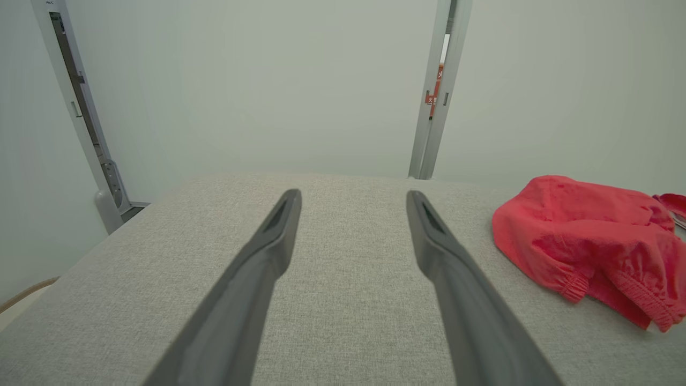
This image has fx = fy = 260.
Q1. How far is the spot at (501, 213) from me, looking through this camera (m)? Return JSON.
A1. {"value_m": 0.338}

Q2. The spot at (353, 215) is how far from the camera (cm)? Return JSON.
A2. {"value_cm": 37.3}

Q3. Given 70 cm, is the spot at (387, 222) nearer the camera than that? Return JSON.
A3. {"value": true}

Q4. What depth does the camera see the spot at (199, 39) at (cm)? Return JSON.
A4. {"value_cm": 67.0}

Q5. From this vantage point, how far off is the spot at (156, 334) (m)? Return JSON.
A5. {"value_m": 0.217}

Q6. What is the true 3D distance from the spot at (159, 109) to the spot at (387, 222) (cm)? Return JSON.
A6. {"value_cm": 77.3}

